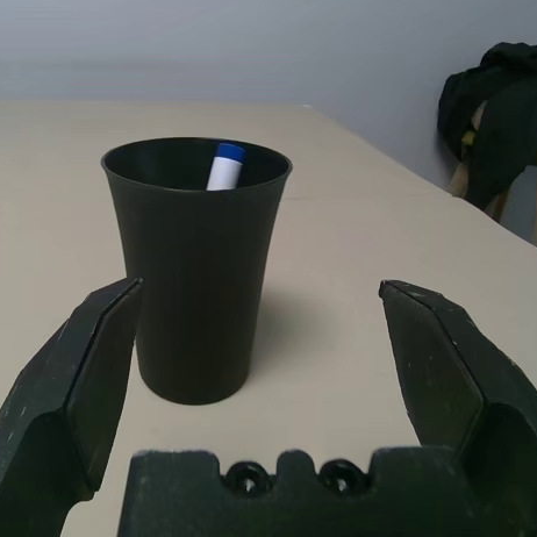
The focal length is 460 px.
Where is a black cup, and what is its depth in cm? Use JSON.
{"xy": [194, 243], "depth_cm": 19.3}
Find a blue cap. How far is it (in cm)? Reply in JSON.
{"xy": [226, 150], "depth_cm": 24.1}
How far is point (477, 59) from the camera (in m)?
1.520
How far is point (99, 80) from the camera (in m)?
1.296
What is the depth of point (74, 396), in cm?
8.0
